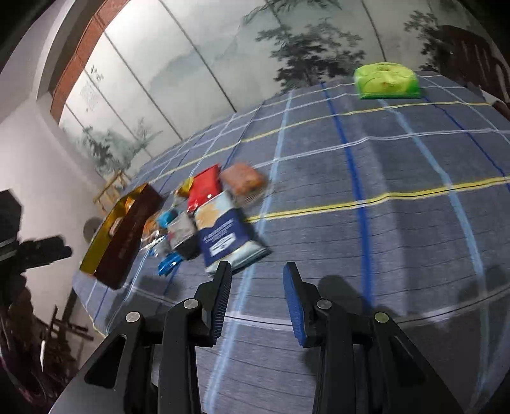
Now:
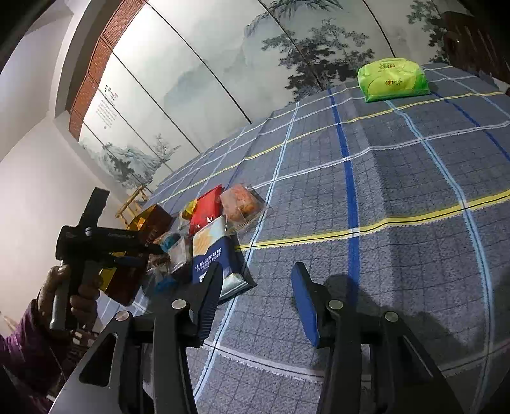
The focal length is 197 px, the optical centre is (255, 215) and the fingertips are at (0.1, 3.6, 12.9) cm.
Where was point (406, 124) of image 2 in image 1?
[399, 121]
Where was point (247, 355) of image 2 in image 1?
[273, 319]
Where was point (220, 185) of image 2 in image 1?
[217, 164]
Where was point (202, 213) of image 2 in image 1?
[201, 190]
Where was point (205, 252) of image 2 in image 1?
[213, 224]
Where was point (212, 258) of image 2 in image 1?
[222, 229]
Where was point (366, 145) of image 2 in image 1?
[363, 135]
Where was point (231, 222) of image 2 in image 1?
[238, 196]
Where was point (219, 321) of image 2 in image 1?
[236, 291]
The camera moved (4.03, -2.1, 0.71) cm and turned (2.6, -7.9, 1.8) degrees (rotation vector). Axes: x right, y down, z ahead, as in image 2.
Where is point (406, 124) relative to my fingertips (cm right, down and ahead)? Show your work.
Same point in image 1: (399, 121)
Lens distortion: too large to triangulate
Depth ≈ 17.9 cm
Right of the camera ≈ 19.7 cm
Down from the camera ≈ -12.0 cm
From the fingertips = (right, down, depth) - fingertips = (19.7, -12.0, 17.9) - (0.1, 3.6, 12.9) = (19.6, -15.6, 5.0) cm
Would the fingertips close on that exact spot? no
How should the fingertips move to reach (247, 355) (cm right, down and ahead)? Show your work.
Same point in image 1: (273, 319)
Lens distortion: too large to triangulate
Depth ≈ 12.1 cm
Right of the camera ≈ -0.6 cm
Down from the camera ≈ 10.6 cm
From the fingertips = (right, down, depth) - fingertips = (-0.6, 10.6, 12.1) - (0.1, 3.6, 12.9) = (-0.7, 7.0, -0.8) cm
Would the fingertips close on that exact spot? no
